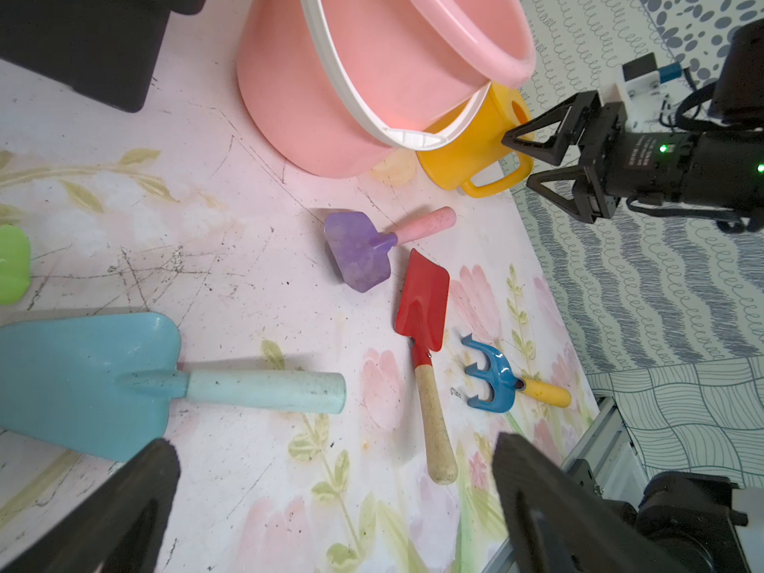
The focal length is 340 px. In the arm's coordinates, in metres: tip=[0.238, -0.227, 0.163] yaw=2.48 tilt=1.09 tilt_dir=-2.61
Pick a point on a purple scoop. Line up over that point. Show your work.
Purple scoop: at (360, 245)
Spot straight below the gripper: (197, 460)
Error right in the image ≈ 0.120 m
Error up in the image ≈ 0.175 m
Image right, in the arm's axes = (cos(yaw), sin(yaw)) = (cos(2.48), sin(2.48)) = (-0.789, 0.614)
Image up, in the arm's axes = (-sin(yaw), cos(yaw)) = (-0.614, -0.789)
Move = error right × image right + error up × image up = 0.120 × (-0.789, 0.614) + 0.175 × (-0.614, -0.789) = (-0.202, -0.064) m
Goal = tip + move = (0.238, -0.227) + (-0.202, -0.064) = (0.036, -0.291) m
Distance to move = √((-0.202)² + (-0.064)²) = 0.212 m
Lined up before moving (within 0.02 m)? 0.212 ≥ 0.02, so no
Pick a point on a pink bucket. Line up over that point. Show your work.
Pink bucket: at (427, 35)
Spot straight below the gripper: (197, 460)
Error right in the image ≈ 0.047 m
Error up in the image ≈ 0.202 m
Image right, in the arm's axes = (cos(yaw), sin(yaw)) = (cos(2.48), sin(2.48)) = (-0.789, 0.614)
Image up, in the arm's axes = (-sin(yaw), cos(yaw)) = (-0.614, -0.789)
Move = error right × image right + error up × image up = 0.047 × (-0.789, 0.614) + 0.202 × (-0.614, -0.789) = (-0.161, -0.131) m
Goal = tip + move = (0.238, -0.227) + (-0.161, -0.131) = (0.077, -0.358) m
Distance to move = √((-0.161)² + (-0.131)²) = 0.208 m
Lined up before moving (within 0.02 m)? 0.208 ≥ 0.02, so no
